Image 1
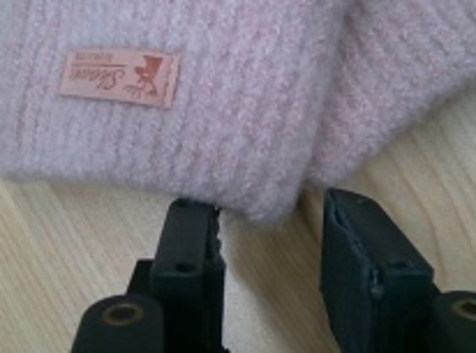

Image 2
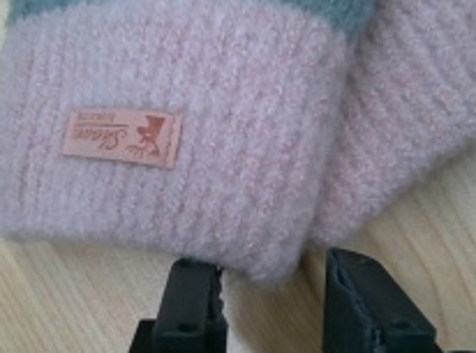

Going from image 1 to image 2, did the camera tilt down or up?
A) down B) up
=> B
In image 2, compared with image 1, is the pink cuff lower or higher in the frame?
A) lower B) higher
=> A
